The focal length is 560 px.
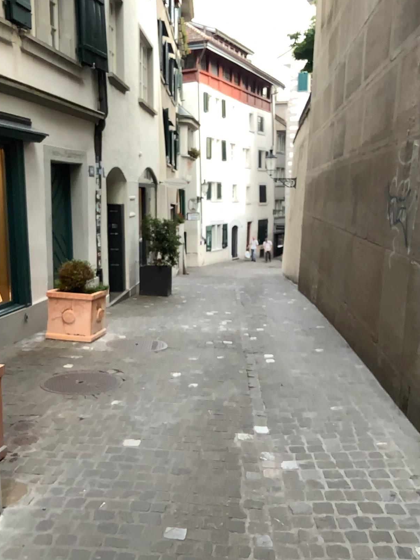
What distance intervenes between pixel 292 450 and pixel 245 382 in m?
1.39

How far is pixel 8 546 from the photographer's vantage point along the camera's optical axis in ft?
7.91

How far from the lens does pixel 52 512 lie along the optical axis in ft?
8.85

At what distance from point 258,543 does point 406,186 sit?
9.52 ft

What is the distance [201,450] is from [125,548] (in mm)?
1116

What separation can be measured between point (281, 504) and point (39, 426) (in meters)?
1.76

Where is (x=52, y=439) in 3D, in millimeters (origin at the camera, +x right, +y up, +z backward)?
(-1003, -1018, -3540)

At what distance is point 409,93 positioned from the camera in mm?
4287

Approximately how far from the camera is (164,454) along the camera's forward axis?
339cm

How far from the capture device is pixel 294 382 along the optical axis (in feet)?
16.1

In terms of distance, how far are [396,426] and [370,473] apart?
2.54 ft

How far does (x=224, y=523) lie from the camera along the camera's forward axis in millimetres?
2677

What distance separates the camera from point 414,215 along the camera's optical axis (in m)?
4.15

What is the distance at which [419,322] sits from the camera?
3.90 meters

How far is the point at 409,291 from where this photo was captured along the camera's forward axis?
13.7 ft

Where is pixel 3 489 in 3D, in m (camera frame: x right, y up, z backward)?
(-1.00, -1.02, -2.69)

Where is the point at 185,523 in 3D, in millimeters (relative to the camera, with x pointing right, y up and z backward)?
(-117, -1163, -2660)
